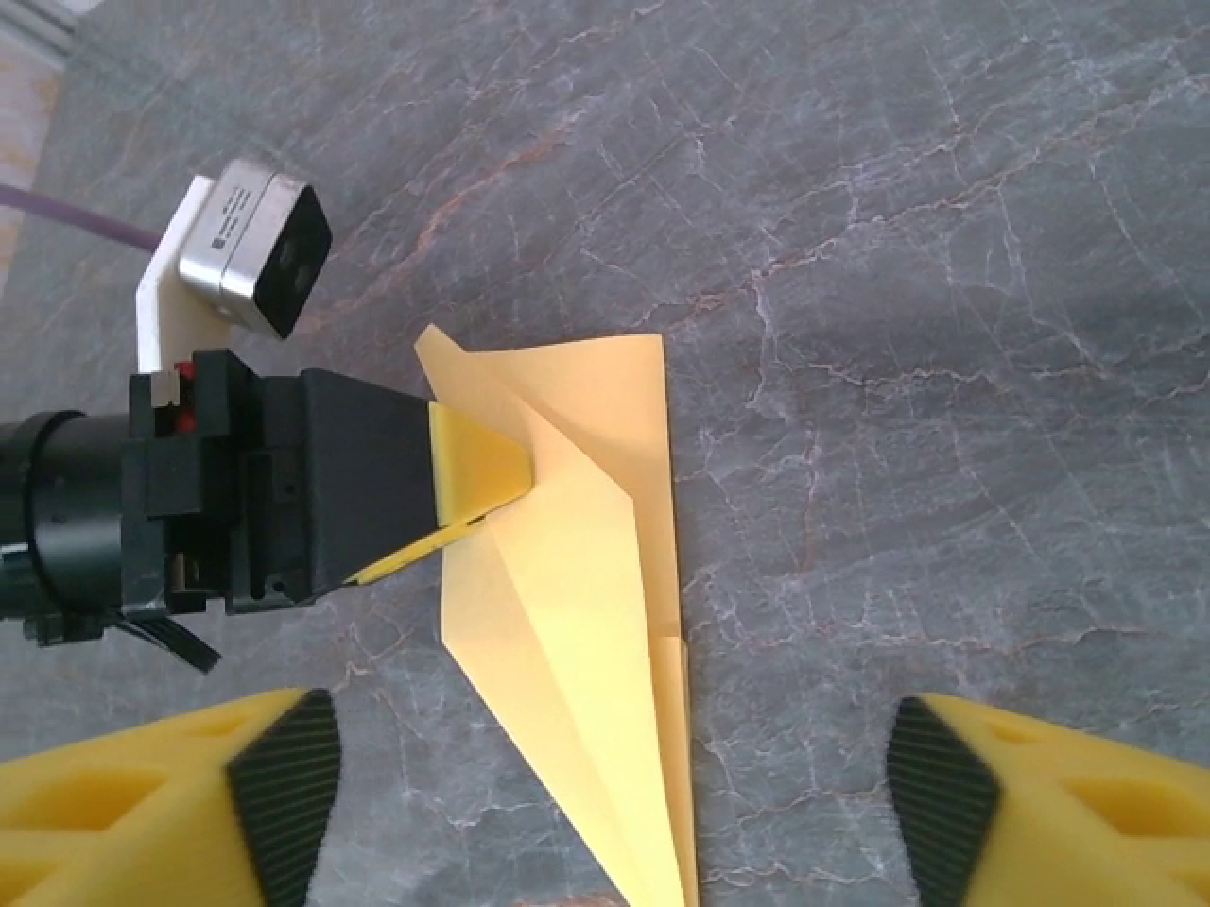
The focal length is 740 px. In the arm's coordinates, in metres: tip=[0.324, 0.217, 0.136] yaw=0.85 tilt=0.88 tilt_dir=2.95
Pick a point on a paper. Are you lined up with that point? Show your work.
Paper: at (560, 609)
Where the gripper would land if lowered straight down: (857, 688)
Offset right in the picture ~ -0.087 m
Offset up in the picture ~ 0.023 m
Picture right, in the arm's axes = (cos(yaw), sin(yaw)) = (cos(0.85), sin(0.85)) = (0.660, 0.751)
Picture up, in the arm's axes = (-sin(yaw), cos(yaw)) = (-0.751, 0.660)
Move = offset right * picture right + offset up * picture up = -0.087 * (0.660, 0.751) + 0.023 * (-0.751, 0.660) = (-0.075, -0.050) m
New position = tip + move = (0.324, 0.217) + (-0.075, -0.050) = (0.249, 0.167) m
Length of the move = sqrt((-0.075)**2 + (-0.050)**2) = 0.090 m
Lined up (within 0.02 m)? 0.090 >= 0.02, so no
